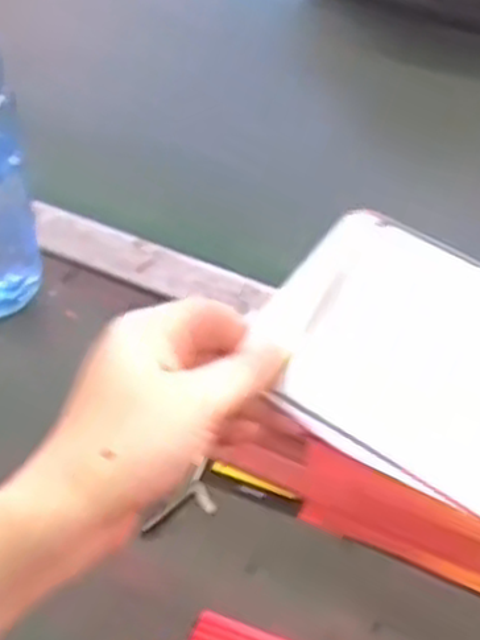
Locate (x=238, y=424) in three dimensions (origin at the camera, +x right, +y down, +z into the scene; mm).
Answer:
(-1, 45, 399)

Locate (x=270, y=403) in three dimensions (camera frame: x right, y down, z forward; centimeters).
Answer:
(1.3, 3.6, 40.0)

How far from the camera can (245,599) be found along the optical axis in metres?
0.481

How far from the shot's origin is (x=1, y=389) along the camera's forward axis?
55.7cm

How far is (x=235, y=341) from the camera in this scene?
1.318 feet

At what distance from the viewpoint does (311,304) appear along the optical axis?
40.2 cm

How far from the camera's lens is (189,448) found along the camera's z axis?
35.4 centimetres

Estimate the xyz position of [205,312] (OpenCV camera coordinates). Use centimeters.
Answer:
(-1.5, -0.2, 39.1)

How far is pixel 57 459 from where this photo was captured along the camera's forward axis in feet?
1.120

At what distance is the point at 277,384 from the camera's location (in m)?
0.398

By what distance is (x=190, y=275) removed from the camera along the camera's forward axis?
2.081 feet

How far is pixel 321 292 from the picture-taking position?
0.402 m
